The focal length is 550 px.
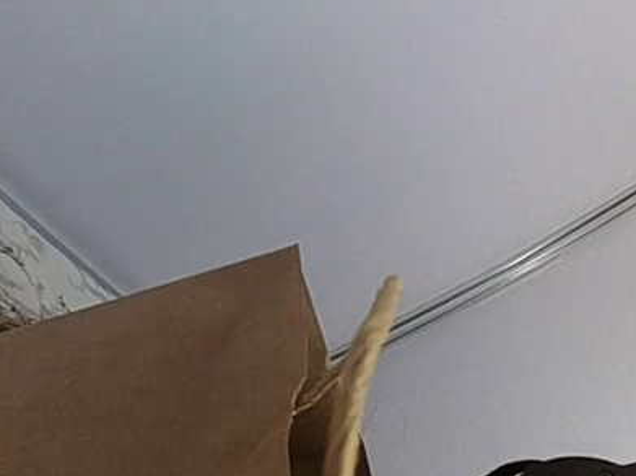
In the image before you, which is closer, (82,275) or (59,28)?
(59,28)

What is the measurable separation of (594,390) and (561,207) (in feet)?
1.084

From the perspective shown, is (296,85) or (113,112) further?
(296,85)

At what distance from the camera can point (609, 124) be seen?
815mm

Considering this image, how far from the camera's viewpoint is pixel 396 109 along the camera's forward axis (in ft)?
2.248

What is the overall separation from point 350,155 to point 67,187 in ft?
1.194

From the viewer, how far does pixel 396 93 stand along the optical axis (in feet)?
2.198

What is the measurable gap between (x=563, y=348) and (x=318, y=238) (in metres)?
0.457

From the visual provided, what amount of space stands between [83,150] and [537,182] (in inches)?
27.11

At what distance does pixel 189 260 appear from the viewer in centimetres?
75.9

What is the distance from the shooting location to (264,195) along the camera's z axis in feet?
2.365

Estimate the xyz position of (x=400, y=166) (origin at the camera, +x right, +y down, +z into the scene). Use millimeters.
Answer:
(115, -99, 753)

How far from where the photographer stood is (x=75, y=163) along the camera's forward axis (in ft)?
1.983

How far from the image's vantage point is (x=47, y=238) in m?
0.634

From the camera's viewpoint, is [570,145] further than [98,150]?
Yes

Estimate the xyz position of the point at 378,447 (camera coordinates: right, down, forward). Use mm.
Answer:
(103, 359, 893)

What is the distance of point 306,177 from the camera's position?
0.720 m
